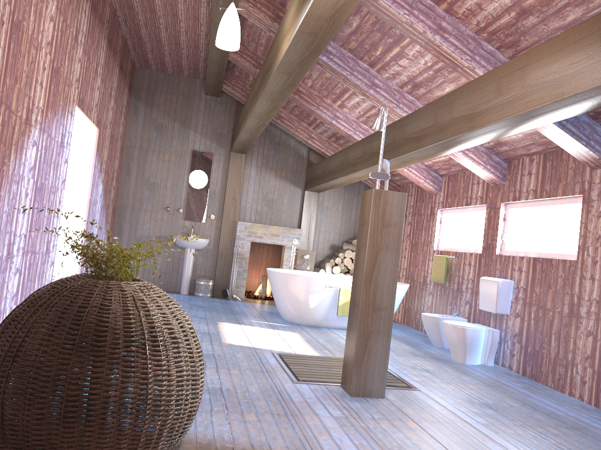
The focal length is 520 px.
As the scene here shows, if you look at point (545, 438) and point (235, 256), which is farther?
point (235, 256)

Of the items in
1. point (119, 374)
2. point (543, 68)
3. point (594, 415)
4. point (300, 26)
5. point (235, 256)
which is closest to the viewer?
point (119, 374)

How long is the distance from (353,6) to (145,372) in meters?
2.33

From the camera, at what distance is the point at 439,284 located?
7.00 m

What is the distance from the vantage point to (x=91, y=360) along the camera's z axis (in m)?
2.00

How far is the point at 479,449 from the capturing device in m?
2.89

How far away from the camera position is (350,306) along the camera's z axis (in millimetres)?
3900

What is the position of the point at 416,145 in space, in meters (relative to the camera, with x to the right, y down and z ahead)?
(1.05, -0.72, 4.70)

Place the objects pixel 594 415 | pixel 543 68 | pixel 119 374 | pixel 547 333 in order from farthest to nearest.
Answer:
pixel 547 333
pixel 594 415
pixel 543 68
pixel 119 374

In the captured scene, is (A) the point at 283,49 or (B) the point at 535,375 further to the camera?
(B) the point at 535,375

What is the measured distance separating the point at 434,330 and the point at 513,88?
351 centimetres

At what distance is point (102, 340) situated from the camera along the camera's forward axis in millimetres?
2044

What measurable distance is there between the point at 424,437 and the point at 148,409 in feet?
5.46

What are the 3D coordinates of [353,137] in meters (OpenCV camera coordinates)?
(0.73, -1.19, 7.11)

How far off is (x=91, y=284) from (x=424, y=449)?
6.26 feet

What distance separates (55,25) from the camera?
13.8ft

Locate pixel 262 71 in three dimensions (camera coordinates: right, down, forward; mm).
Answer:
(-387, -1569, 5322)

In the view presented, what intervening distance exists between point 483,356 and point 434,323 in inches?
30.8

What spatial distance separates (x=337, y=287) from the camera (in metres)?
6.44

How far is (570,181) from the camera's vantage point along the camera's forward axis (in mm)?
4763

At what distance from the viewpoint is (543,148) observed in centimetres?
510

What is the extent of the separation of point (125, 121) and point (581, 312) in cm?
688

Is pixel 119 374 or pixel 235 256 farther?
pixel 235 256
